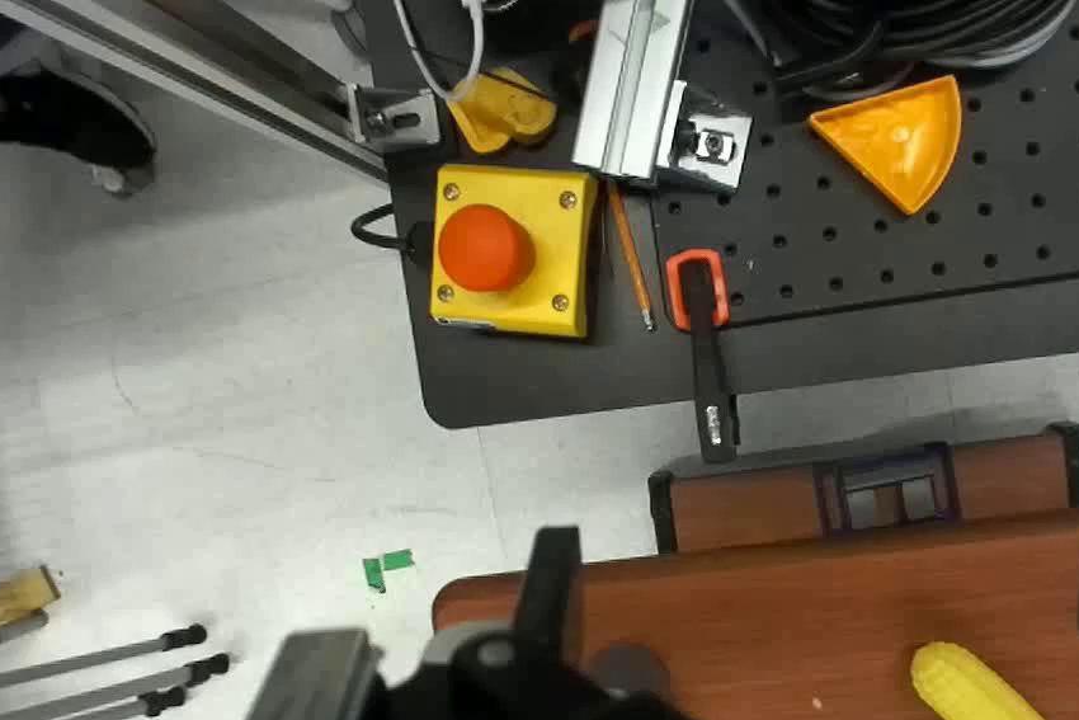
The black pegboard sits 47 cm from the camera.
To fit around the red button, the fingers should spread 4 cm.
The camera is separated from the red button by 43 cm.
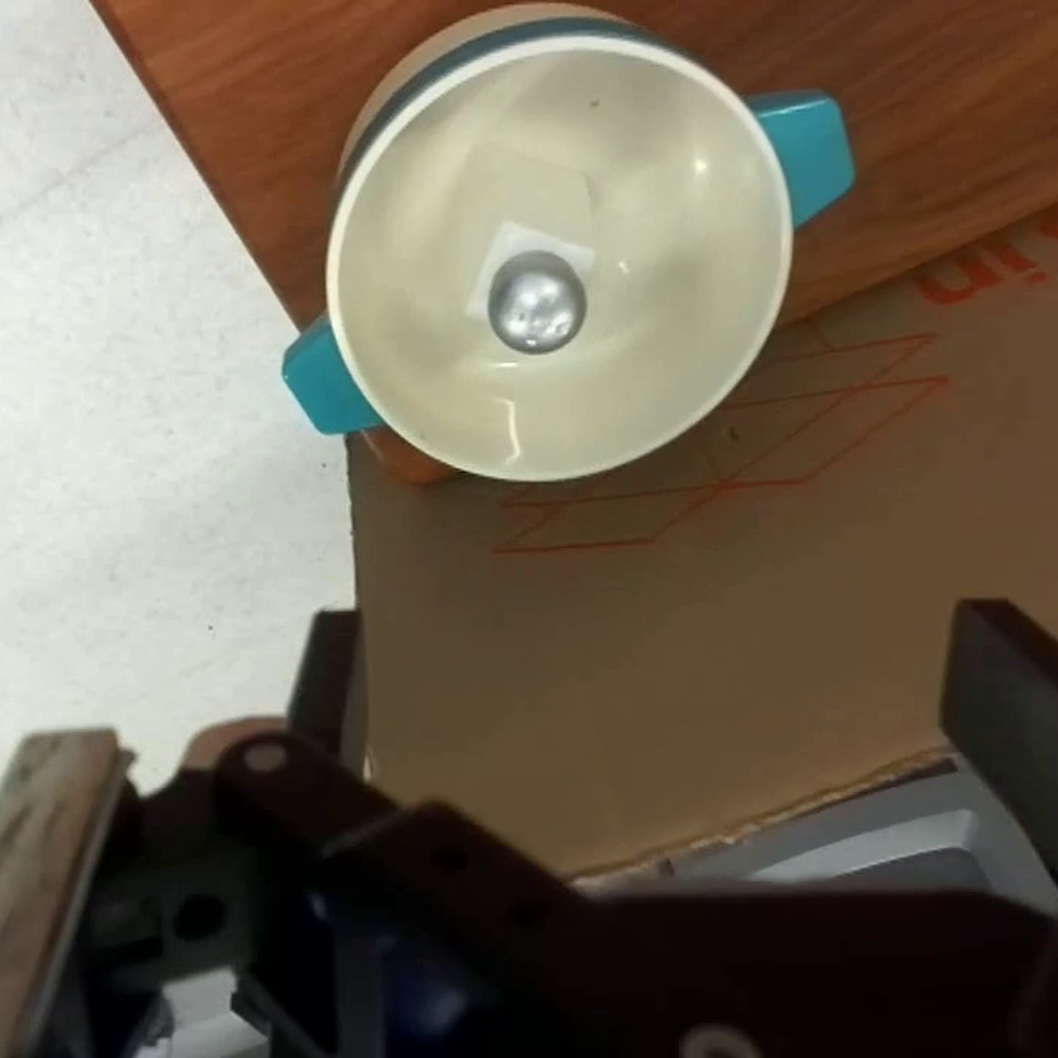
The pale lid sits 31 cm from the camera.
The camera is separated from the round silver knob by 27 cm.
